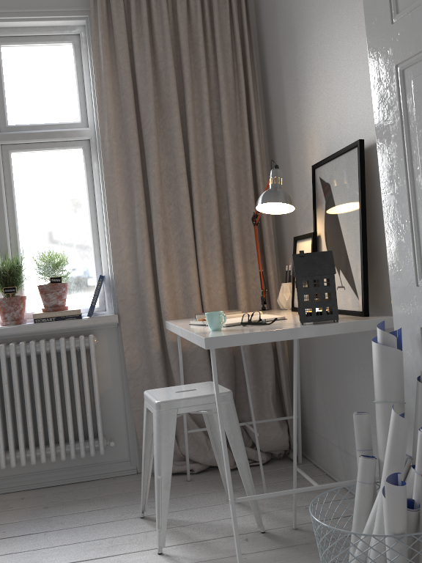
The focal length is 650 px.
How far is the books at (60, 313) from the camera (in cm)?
329.6
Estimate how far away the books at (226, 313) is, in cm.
299.6
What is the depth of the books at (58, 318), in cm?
330.2
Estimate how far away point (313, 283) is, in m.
2.14
